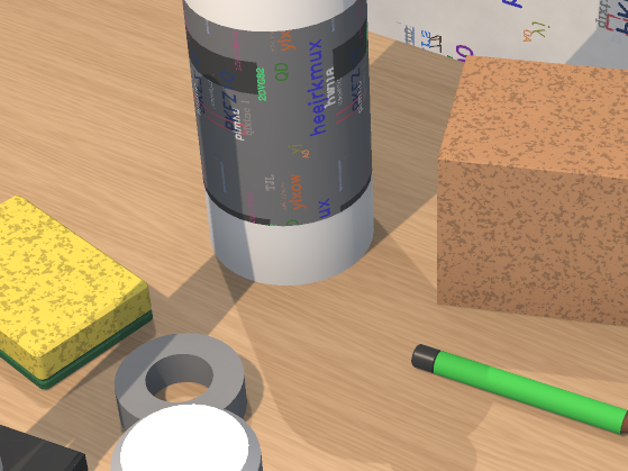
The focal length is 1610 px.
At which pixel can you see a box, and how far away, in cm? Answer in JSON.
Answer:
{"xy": [604, 195], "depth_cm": 74.7}

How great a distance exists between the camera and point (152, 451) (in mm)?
568

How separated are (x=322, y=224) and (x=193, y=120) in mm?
168

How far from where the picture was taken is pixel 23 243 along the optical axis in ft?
2.72

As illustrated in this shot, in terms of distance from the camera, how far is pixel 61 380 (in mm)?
786

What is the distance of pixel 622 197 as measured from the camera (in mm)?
745

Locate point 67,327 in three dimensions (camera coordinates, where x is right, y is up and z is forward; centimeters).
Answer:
(-11.8, -4.4, 77.9)

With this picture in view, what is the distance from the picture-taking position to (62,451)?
73.1cm

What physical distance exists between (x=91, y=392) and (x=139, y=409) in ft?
0.15

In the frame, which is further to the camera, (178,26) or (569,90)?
(178,26)

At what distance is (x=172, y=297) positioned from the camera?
83.0cm

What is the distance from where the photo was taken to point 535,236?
77.2 cm

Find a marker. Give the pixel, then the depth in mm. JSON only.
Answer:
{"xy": [528, 391], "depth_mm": 752}

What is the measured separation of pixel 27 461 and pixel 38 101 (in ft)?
1.00

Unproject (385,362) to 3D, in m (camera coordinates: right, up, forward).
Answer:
(0.035, -0.062, 0.786)

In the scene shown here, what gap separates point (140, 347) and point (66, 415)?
0.05 metres

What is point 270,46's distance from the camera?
0.74 meters

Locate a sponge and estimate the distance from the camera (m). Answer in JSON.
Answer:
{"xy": [42, 291], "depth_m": 0.800}
